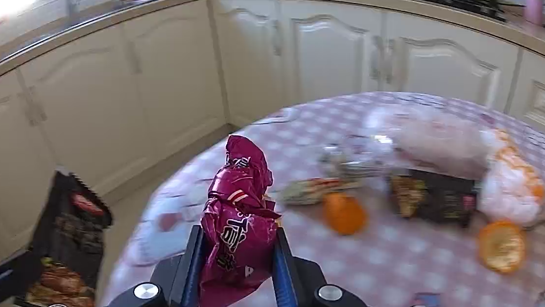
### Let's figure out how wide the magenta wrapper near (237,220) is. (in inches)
Around 1.1 inches, I'd say.

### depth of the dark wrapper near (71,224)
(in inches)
6.6 inches, roughly.

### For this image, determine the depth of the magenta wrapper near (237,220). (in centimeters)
11.1 centimeters from the camera.

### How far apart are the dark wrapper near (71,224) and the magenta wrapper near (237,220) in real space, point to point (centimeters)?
Roughly 11.9 centimeters.

